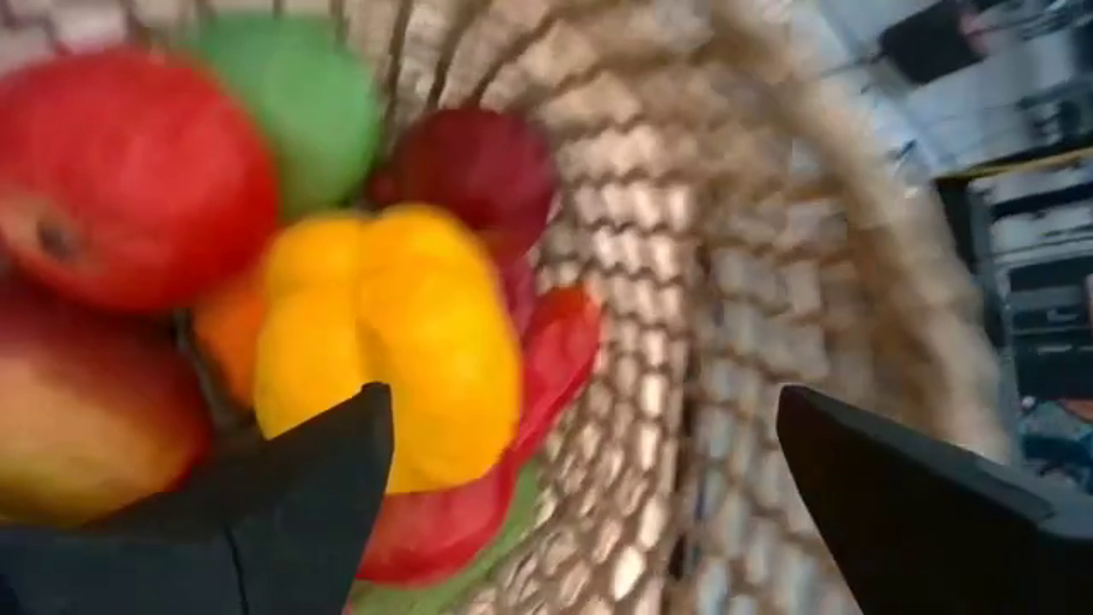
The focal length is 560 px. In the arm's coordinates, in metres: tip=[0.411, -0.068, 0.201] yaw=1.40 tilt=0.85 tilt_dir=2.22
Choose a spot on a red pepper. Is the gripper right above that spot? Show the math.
Red pepper: pixel (438, 527)
Spot straight below the gripper: (461, 412)
Offset right in the picture: about 0.013 m (measured parallel to the ground, though from here the point appears left of the landing spot)
Offset up in the picture: about -0.035 m
Picture right, in the arm's axes = (cos(yaw), sin(yaw)) = (cos(1.40), sin(1.40)) = (0.170, 0.985)
Picture up, in the arm's axes = (-sin(yaw), cos(yaw)) = (-0.985, 0.170)
Move = offset right * picture right + offset up * picture up = 0.013 * (0.170, 0.985) + (-0.035) * (-0.985, 0.170) = (0.037, 0.007) m
Target = tip + move = (0.411, -0.068) + (0.037, 0.007) = (0.448, -0.061) m
Distance to move = sqrt(0.037^2 + 0.007^2) = 0.038 m
Lined up (within 0.02 m)? 0.038 >= 0.02, so no
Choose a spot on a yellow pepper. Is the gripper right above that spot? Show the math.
Yellow pepper: pixel (385, 313)
Spot straight below the gripper: (461, 412)
Offset right in the picture: about -0.020 m
Offset up in the picture: about 0.026 m
Picture right, in the arm's axes = (cos(yaw), sin(yaw)) = (cos(1.40), sin(1.40)) = (0.170, 0.985)
Picture up, in the arm's axes = (-sin(yaw), cos(yaw)) = (-0.985, 0.170)
Move = offset right * picture right + offset up * picture up = -0.020 * (0.170, 0.985) + 0.026 * (-0.985, 0.170) = (-0.029, -0.015) m
Target = tip + move = (0.411, -0.068) + (-0.029, -0.015) = (0.382, -0.083) m
Distance to move = sqrt((-0.029)^2 + (-0.015)^2) = 0.033 m
Lined up (within 0.02 m)? 0.033 >= 0.02, so no
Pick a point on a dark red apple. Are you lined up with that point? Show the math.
Dark red apple: pixel (139, 181)
Spot straight below the gripper: (461, 412)
Offset right in the picture: about -0.078 m
Offset up in the picture: about 0.065 m
Picture right, in the arm's axes = (cos(yaw), sin(yaw)) = (cos(1.40), sin(1.40)) = (0.170, 0.985)
Picture up, in the arm's axes = (-sin(yaw), cos(yaw)) = (-0.985, 0.170)
Move = offset right * picture right + offset up * picture up = -0.078 * (0.170, 0.985) + 0.065 * (-0.985, 0.170) = (-0.077, -0.066) m
Target = tip + move = (0.411, -0.068) + (-0.077, -0.066) = (0.334, -0.134) m
Distance to move = sqrt((-0.077)^2 + (-0.066)^2) = 0.101 m
Lined up (within 0.02 m)? 0.101 >= 0.02, so no
